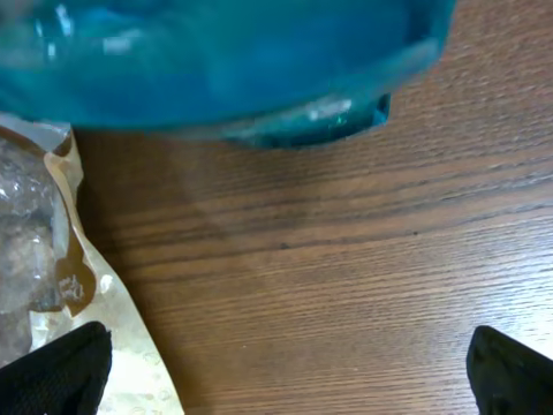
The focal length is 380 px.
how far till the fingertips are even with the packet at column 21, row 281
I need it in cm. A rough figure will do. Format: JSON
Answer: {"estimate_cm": 7}
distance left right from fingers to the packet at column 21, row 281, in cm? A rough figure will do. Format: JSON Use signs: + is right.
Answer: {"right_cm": -12}
